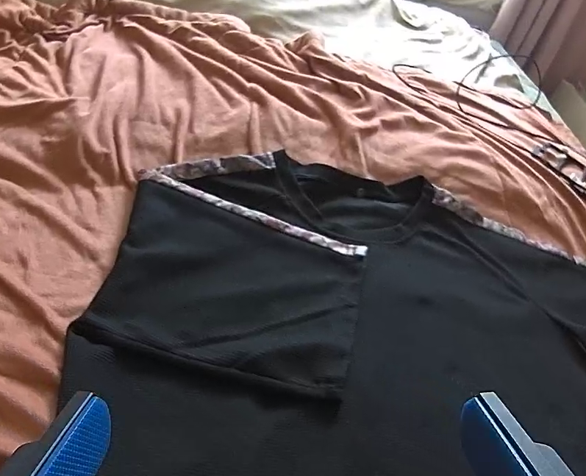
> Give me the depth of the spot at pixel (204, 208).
roughly 463 millimetres
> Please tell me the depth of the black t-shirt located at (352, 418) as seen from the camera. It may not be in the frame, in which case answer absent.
roughly 342 millimetres
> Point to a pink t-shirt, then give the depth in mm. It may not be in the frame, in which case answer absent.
absent
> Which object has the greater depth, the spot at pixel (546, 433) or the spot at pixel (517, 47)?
the spot at pixel (517, 47)
